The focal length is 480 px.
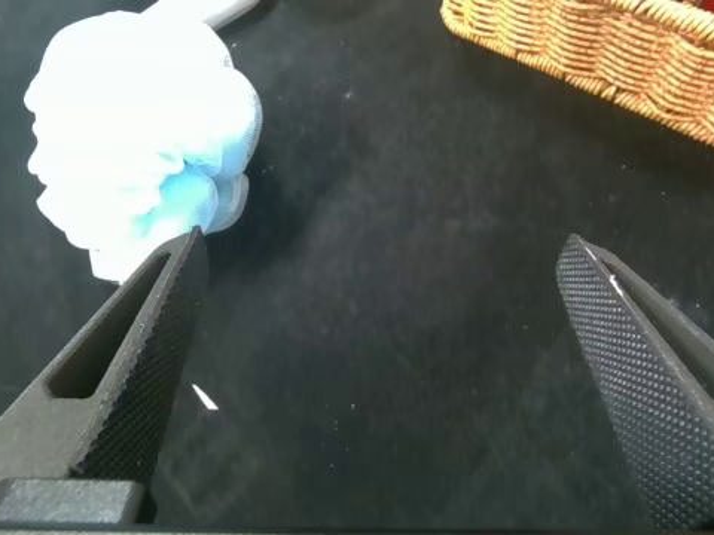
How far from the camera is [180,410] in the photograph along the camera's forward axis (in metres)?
0.28

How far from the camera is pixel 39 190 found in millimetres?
374

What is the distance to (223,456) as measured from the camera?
258 mm

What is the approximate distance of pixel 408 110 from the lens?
0.30 metres

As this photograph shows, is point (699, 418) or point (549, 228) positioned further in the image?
point (549, 228)

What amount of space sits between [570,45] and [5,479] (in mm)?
292

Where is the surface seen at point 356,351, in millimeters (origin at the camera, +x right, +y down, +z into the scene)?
(-1, 45, 258)

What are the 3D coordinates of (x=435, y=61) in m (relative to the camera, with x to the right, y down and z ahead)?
(0.050, -0.131, 0.310)

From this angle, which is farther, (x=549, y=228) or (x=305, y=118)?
(x=305, y=118)

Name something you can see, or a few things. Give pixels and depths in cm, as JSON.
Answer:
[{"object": "pouf", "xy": [142, 134], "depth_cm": 23.5}]

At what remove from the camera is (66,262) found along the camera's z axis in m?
0.34

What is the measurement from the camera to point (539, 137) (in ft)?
0.89

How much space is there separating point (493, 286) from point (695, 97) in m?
0.13

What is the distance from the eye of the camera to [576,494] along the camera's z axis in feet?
0.68

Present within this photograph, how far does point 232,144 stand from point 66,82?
0.278 ft

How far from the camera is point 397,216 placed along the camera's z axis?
0.915 feet

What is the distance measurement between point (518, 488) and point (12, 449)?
20.4cm

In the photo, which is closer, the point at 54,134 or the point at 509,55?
the point at 54,134
